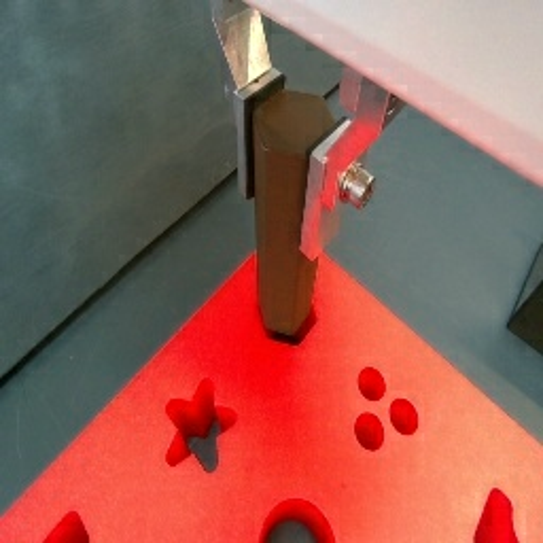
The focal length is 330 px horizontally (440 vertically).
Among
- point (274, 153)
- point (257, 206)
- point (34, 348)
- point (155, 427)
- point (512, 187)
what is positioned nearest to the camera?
point (274, 153)

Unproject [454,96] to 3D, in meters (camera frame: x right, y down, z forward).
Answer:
(0.036, -0.025, 0.062)

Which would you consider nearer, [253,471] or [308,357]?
[253,471]

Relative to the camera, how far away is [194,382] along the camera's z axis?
182mm

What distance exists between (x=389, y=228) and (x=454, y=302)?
0.072 m

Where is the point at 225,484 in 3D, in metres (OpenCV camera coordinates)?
(-0.019, 0.076, 0.158)

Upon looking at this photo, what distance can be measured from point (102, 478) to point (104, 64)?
0.747 feet

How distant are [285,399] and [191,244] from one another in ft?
0.505

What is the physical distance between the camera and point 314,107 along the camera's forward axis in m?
0.128

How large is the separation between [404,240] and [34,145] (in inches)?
11.67

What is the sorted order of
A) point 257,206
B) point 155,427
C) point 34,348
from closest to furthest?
point 257,206 → point 155,427 → point 34,348

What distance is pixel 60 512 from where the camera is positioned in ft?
0.502

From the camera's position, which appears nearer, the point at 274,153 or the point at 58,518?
the point at 274,153

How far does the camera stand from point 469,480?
0.157 m

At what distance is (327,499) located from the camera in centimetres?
15.4

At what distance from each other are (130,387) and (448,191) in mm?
306

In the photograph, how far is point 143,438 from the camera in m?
0.168

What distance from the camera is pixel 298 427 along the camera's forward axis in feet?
0.558

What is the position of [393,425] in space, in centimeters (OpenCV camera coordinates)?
(7.1, 6.3, 18.4)

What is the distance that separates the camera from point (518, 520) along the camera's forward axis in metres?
0.150

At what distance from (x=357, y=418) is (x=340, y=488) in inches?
1.11

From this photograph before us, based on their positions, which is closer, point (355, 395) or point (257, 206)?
point (257, 206)

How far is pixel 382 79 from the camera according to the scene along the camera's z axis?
2.78 inches
